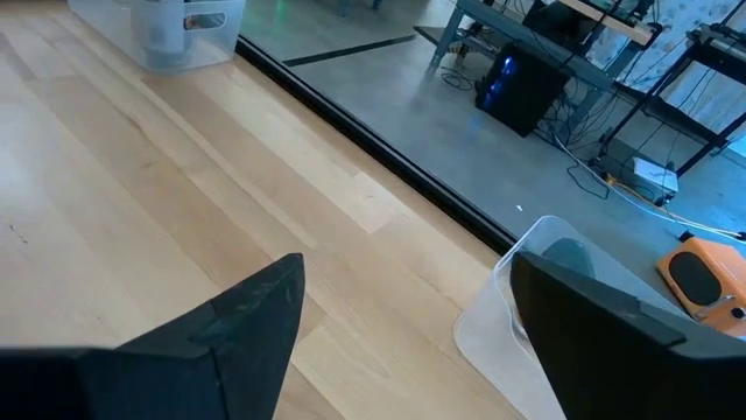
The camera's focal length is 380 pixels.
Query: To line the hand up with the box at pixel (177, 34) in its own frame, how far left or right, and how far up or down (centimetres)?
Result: left: 22.8, up: 9.2
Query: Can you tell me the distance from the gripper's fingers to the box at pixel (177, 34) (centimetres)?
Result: 43.8
